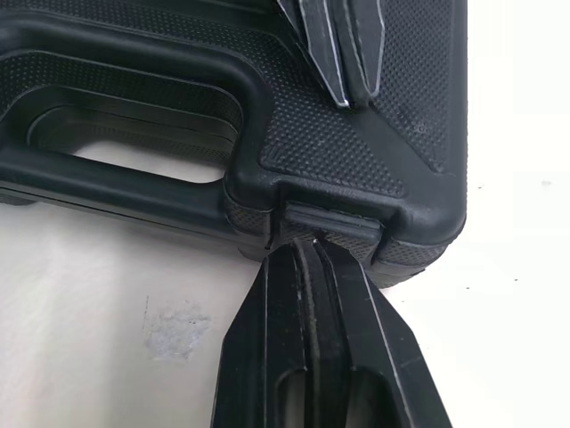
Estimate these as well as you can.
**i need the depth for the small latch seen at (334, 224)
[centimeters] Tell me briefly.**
Approximately 8.7 centimeters.

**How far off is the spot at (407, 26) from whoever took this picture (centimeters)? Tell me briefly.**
Looks like 10.6 centimeters.

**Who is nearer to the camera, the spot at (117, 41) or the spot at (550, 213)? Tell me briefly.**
the spot at (117, 41)

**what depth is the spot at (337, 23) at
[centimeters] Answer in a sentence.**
I'd estimate 8.8 centimeters.

